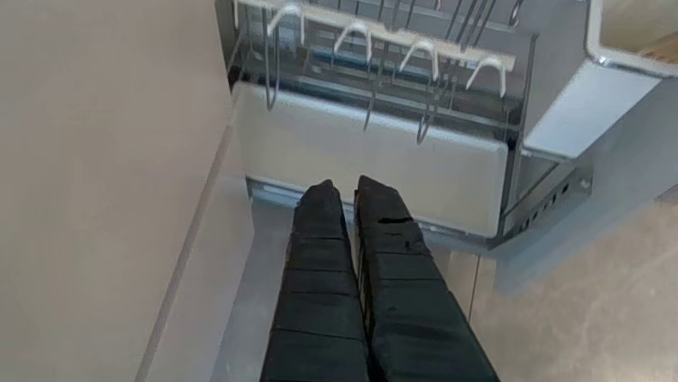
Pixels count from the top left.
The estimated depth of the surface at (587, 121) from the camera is 50.8 centimetres.
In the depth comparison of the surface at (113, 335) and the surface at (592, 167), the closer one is the surface at (113, 335).
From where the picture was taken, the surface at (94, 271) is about 28.7 centimetres away.
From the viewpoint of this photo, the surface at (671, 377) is 90.8 centimetres away.
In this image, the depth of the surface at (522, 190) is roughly 74.4 centimetres.
